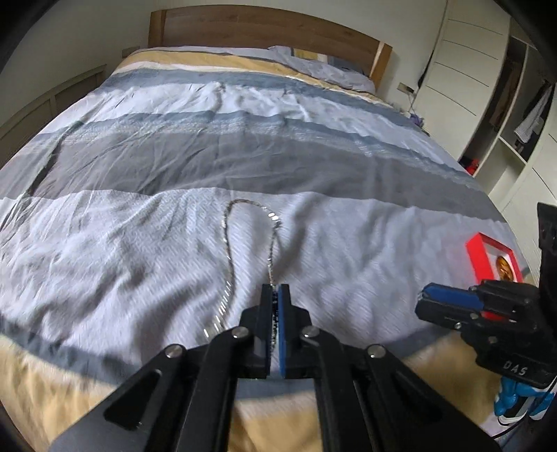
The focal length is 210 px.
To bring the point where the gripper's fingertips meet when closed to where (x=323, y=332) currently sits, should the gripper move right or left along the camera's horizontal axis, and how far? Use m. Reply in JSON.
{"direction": "right", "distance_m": 0.020}

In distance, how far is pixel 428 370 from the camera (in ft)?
0.44

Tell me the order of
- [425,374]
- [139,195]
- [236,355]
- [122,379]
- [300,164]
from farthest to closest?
[300,164] > [139,195] > [425,374] > [122,379] > [236,355]

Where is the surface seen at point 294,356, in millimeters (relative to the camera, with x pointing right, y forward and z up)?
(7, 71, -46)

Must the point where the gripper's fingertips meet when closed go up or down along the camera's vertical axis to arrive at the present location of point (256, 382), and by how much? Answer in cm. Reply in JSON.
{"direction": "down", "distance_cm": 6.8}

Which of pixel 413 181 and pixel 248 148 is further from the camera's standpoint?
pixel 413 181

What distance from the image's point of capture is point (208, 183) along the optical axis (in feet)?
0.76

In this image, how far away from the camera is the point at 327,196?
0.849ft

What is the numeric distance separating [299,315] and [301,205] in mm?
158

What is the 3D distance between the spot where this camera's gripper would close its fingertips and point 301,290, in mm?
48

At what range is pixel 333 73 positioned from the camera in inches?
41.44

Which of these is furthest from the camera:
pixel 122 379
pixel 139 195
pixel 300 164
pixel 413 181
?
pixel 413 181

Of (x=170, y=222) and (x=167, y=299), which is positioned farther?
(x=170, y=222)

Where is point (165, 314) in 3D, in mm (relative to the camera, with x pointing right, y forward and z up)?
(-82, 135, -60)

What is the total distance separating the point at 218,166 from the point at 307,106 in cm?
43.4

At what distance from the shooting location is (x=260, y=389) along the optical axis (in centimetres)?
11.9

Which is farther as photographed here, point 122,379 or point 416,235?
point 416,235

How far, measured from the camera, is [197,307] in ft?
0.48

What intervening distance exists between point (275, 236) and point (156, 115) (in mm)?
376

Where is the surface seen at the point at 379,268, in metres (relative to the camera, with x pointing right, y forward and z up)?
(0.109, 0.203, -0.037)

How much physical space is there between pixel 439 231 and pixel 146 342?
0.41 m

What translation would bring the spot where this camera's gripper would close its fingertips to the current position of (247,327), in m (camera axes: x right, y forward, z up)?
(-0.012, -0.045, -0.006)

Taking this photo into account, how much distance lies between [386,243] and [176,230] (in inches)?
9.01

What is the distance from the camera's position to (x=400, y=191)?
32.1 centimetres

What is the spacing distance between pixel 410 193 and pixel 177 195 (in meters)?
0.37

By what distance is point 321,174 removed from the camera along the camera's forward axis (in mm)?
289

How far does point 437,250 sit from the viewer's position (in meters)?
0.25
